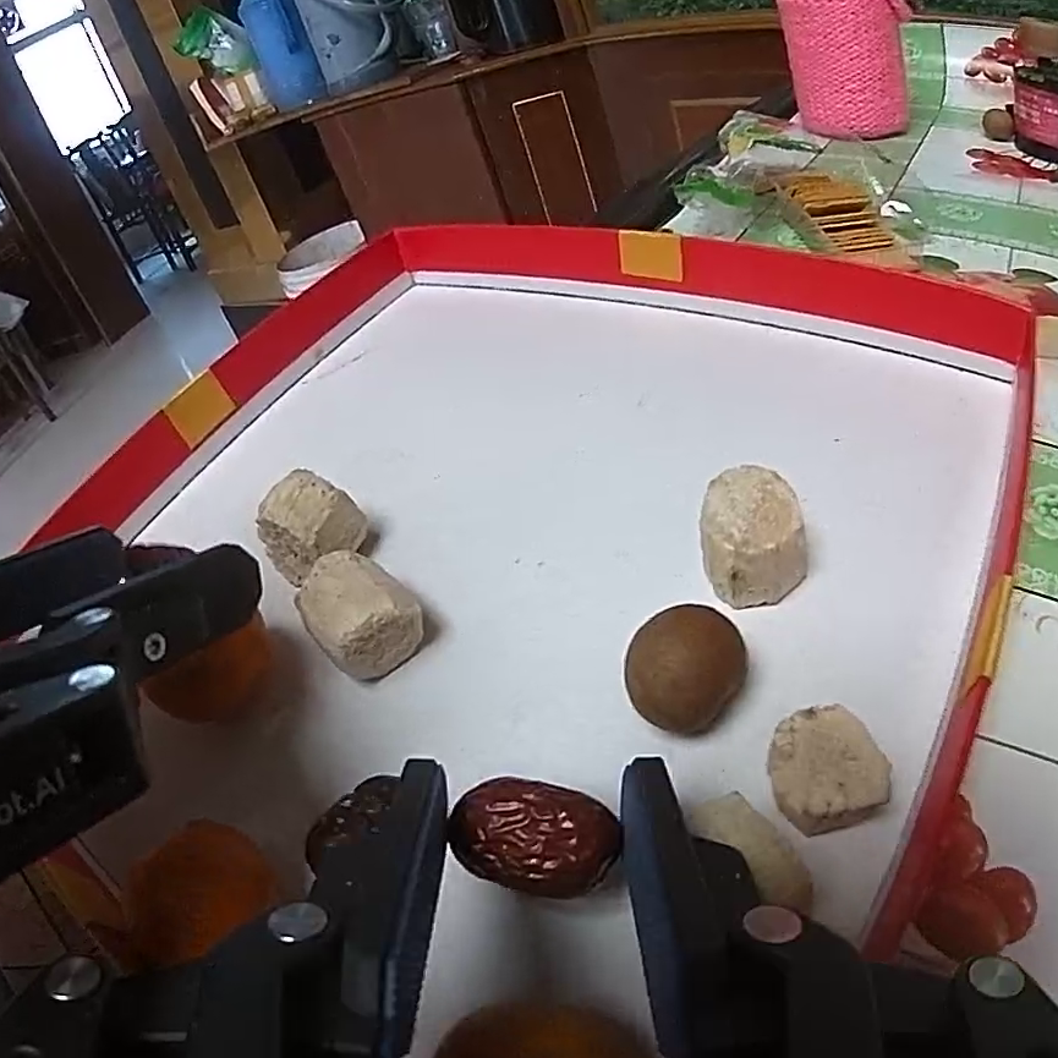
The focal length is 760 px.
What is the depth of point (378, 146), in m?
1.328
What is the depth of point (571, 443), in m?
0.217
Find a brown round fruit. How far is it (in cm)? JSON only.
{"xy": [686, 670], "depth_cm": 13.8}
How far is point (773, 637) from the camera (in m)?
0.159
